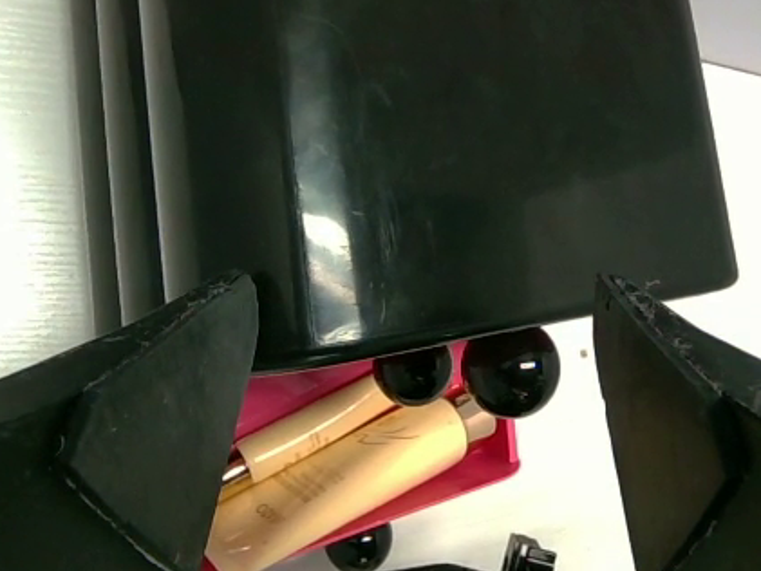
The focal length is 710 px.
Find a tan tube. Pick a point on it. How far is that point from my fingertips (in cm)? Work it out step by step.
Where the fingertips would meet: at (421, 289), depth ≈ 14.9 cm
Tan tube: at (282, 514), depth ≈ 28.1 cm
Ahead = object depth - fingertip depth = 28.1 - 14.9 = 13.2 cm
Right of the fingertips ≈ -6.0 cm
Down from the fingertips ≈ 10.5 cm
Straight-line distance = sqrt(ahead^2 + right^2 + down^2) = sqrt(13.2^2 + (-6.0)^2 + 10.5^2) = 17.9 cm
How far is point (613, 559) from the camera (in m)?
0.43
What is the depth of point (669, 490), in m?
0.10
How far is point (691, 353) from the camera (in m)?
0.10
